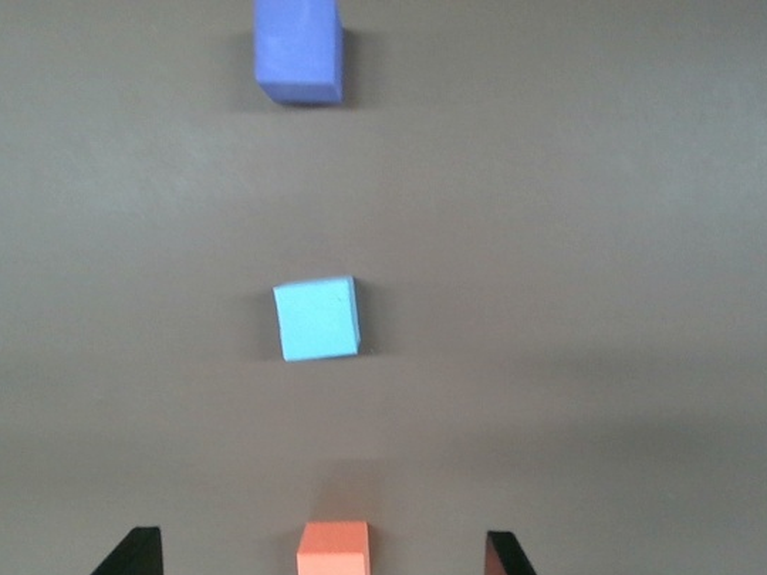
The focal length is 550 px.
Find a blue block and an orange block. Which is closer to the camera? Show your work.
Blue block: at (297, 31), depth ≈ 40.1 cm
Orange block: at (331, 557), depth ≈ 49.2 cm
Compare the depths: 40.1 < 49.2
Answer: blue block
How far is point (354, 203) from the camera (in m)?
0.48
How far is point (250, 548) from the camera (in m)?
0.55
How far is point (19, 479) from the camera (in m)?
0.55
